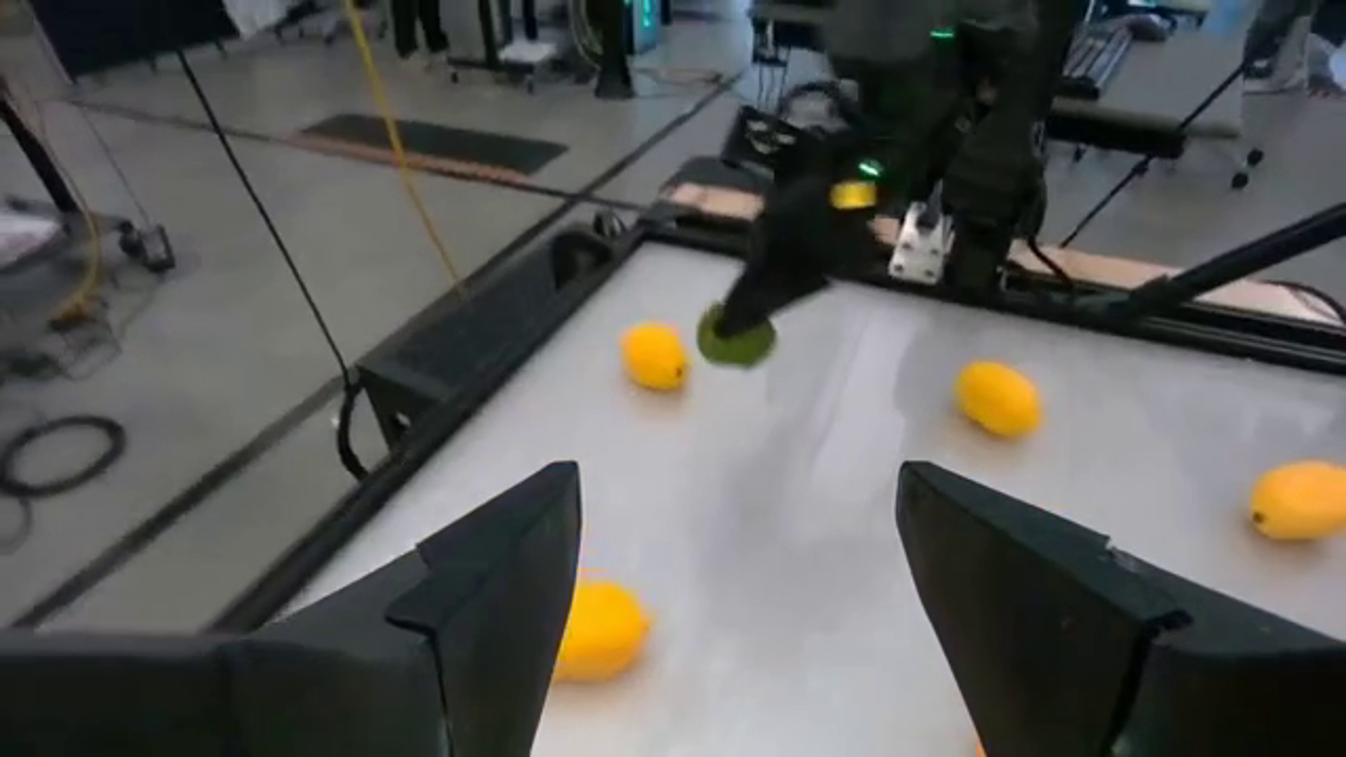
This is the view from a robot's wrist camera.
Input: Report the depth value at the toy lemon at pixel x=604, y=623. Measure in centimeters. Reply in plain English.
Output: Around 37.2 cm.
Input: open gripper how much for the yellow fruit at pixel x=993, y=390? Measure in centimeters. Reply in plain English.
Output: roughly 7.0 cm
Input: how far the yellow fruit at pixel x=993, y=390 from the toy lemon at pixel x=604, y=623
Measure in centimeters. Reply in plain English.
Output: The distance is about 35.0 cm.
